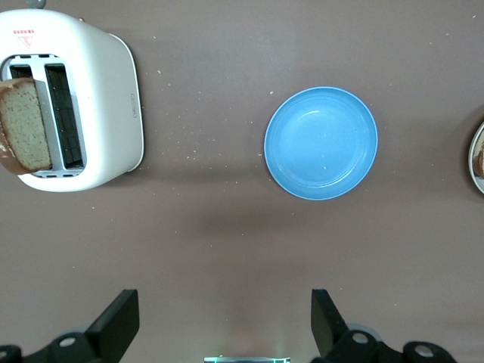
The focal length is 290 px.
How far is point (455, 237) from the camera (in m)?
0.58
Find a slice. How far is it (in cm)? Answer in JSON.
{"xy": [24, 147], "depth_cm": 33.3}
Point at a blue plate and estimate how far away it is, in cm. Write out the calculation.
Pixel: (321, 135)
Edges: (321, 87), (321, 200)
Span in the image = 200 - 87 = 113 px
True span ≈ 19.8 cm
Depth = focal length * true span / span in the image = 290 * 19.8 / 113 = 50.8 cm
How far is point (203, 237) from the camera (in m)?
0.58
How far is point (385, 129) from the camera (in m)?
0.53
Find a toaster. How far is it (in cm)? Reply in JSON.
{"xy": [81, 67], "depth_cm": 35.0}
